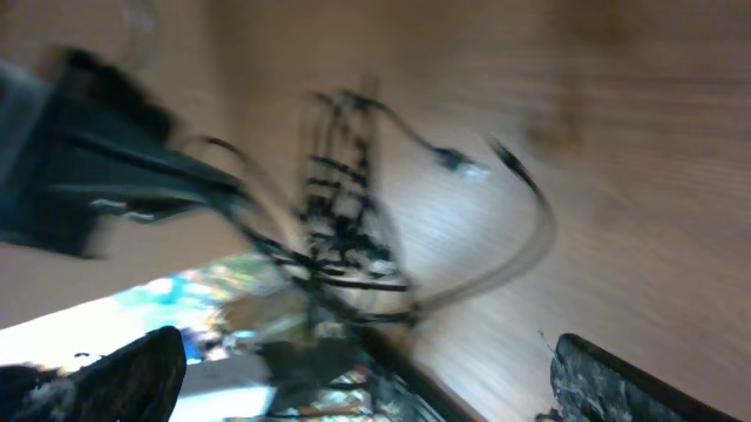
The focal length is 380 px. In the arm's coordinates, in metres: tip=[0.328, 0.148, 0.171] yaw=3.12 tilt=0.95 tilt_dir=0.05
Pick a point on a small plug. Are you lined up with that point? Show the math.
Small plug: pixel (460, 164)
Where the gripper would land, going straight down: (670, 180)
Gap right in the picture ≈ -0.139 m
Gap up in the picture ≈ -0.037 m (measured in the arm's xy plane; from this camera angle, the point appears above the landing spot)
Picture right, in the arm's axes = (cos(yaw), sin(yaw)) = (cos(3.12), sin(3.12)) = (-1.000, 0.022)
Picture up, in the arm's axes = (-sin(yaw), cos(yaw)) = (-0.022, -1.000)
Move = gap right × picture right + gap up × picture up = -0.139 × (-1.000, 0.022) + (-0.037) × (-0.022, -1.000) = (0.140, 0.034) m
Goal = tip + move = (0.328, 0.148) + (0.140, 0.034) = (0.468, 0.182) m
Distance to move = √(0.140² + 0.034²) = 0.144 m
Lined up (within 0.02 m)? 0.144 ≥ 0.02, so no
